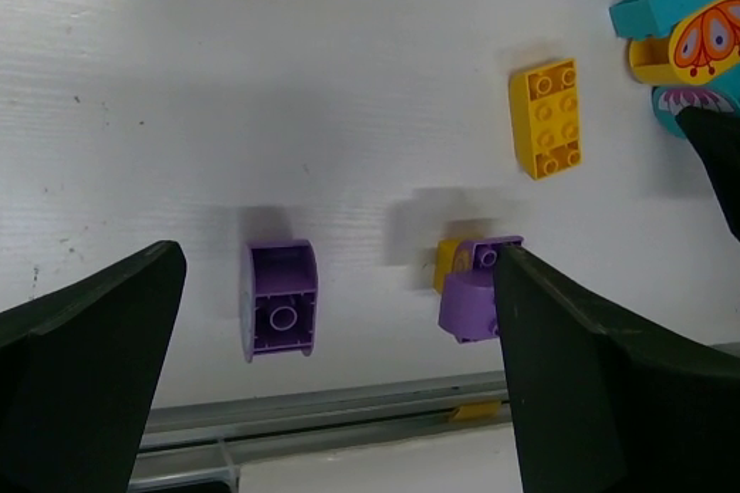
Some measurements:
How far do the arm's fingertips sit from the teal lego at pixel (656, 7)?
(a) 4.5 centimeters (b) 24.4 centimeters (c) 13.9 centimeters (d) 8.0 centimeters
b
Left of the end effector or right of it, where's the orange-yellow lego at pixel (543, 93)?
(a) left (b) right
b
After going 20 centimeters forward, am I still short of the orange-yellow lego at pixel (543, 93)?
(a) No (b) Yes
a
